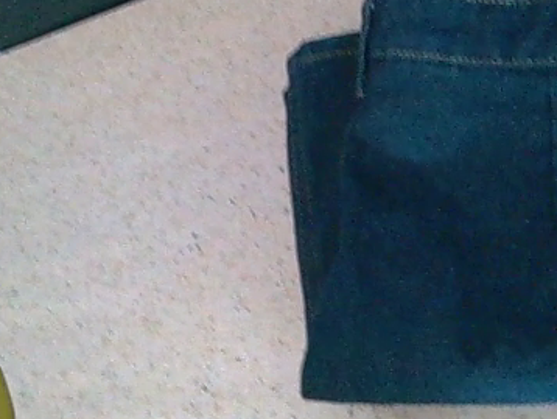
<question>How much larger is the depth of point (x=171, y=369) than that of point (x=484, y=418)? No need to be exact. Answer in a sentence.</question>
<answer>The distance from the camera to point (x=171, y=369) exceeds that to point (x=484, y=418) by 9 cm.</answer>
<question>Please report the distance between the lens and the folded denim skirt at (x=549, y=207). No need to be exact. Answer in a sentence.</question>
<answer>From the viewpoint of this photo, the folded denim skirt at (x=549, y=207) is 28 cm away.</answer>
<question>Depth estimate for point (x=307, y=150), please. No need to be exact. Answer in a sentence.</question>
<answer>Measured from the camera, point (x=307, y=150) is 35 cm away.</answer>
